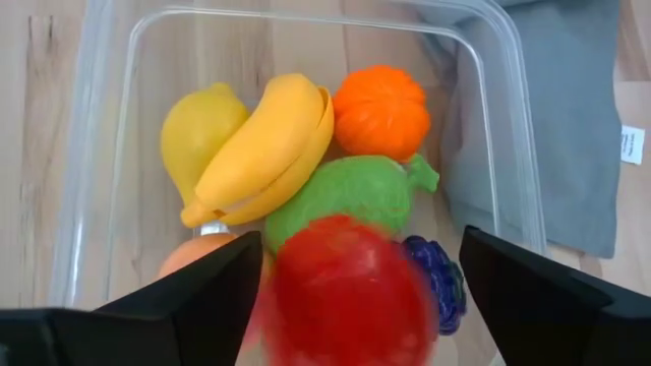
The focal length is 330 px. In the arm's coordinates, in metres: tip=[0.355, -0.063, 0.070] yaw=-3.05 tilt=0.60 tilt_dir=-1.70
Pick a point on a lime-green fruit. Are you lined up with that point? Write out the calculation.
Lime-green fruit: at (346, 193)
Where the gripper would land if lowered vertically: (359, 243)
Gap right in the image ≈ 0.000 m
Gap up in the image ≈ 0.022 m
Image right, in the arm's axes = (cos(yaw), sin(yaw)) = (cos(-3.05), sin(-3.05)) = (-0.996, -0.091)
Image up, in the arm's axes = (-sin(yaw), cos(yaw)) = (0.091, -0.996)
Move = gap right × image right + gap up × image up = 0.000 × (-0.996, -0.091) + 0.022 × (0.091, -0.996) = (0.002, -0.022) m
Target = tip + move = (0.355, -0.063) + (0.002, -0.022) = (0.357, -0.085) m
Length of the move = √(0.002² + (-0.022)²) = 0.022 m
Lined up (within 0.02 m)? 0.022 ≥ 0.02, so no
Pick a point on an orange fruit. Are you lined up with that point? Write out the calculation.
Orange fruit: at (381, 108)
Where the gripper would land if lowered vertically: (359, 243)
Gap right in the image ≈ 0.020 m
Gap up in the image ≈ 0.066 m
Image right, in the arm's axes = (cos(yaw), sin(yaw)) = (cos(-3.05), sin(-3.05)) = (-0.996, -0.091)
Image up, in the arm's axes = (-sin(yaw), cos(yaw)) = (0.091, -0.996)
Move = gap right × image right + gap up × image up = 0.020 × (-0.996, -0.091) + 0.066 × (0.091, -0.996) = (-0.014, -0.068) m
Target = tip + move = (0.355, -0.063) + (-0.014, -0.068) = (0.341, -0.131) m
Length of the move = √((-0.014)² + (-0.068)²) = 0.069 m
Lined up (within 0.02 m)? 0.069 ≥ 0.02, so no
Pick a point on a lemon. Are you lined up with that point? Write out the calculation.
Lemon: at (193, 128)
Where the gripper would land if lowered vertically: (359, 243)
Gap right in the image ≈ -0.065 m
Gap up in the image ≈ 0.050 m
Image right, in the arm's axes = (cos(yaw), sin(yaw)) = (cos(-3.05), sin(-3.05)) = (-0.996, -0.091)
Image up, in the arm's axes = (-sin(yaw), cos(yaw)) = (0.091, -0.996)
Move = gap right × image right + gap up × image up = -0.065 × (-0.996, -0.091) + 0.050 × (0.091, -0.996) = (0.069, -0.044) m
Target = tip + move = (0.355, -0.063) + (0.069, -0.044) = (0.424, -0.107) m
Length of the move = √(0.069² + (-0.044)²) = 0.082 m
Lined up (within 0.02 m)? 0.082 ≥ 0.02, so no
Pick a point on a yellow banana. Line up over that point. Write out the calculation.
Yellow banana: at (267, 149)
Where the gripper would land if lowered vertically: (359, 243)
Gap right in the image ≈ -0.032 m
Gap up in the image ≈ 0.035 m
Image right, in the arm's axes = (cos(yaw), sin(yaw)) = (cos(-3.05), sin(-3.05)) = (-0.996, -0.091)
Image up, in the arm's axes = (-sin(yaw), cos(yaw)) = (0.091, -0.996)
Move = gap right × image right + gap up × image up = -0.032 × (-0.996, -0.091) + 0.035 × (0.091, -0.996) = (0.035, -0.032) m
Target = tip + move = (0.355, -0.063) + (0.035, -0.032) = (0.390, -0.095) m
Length of the move = √(0.035² + (-0.032)²) = 0.047 m
Lined up already (within 0.02 m)? 0.047 ≥ 0.02, so no
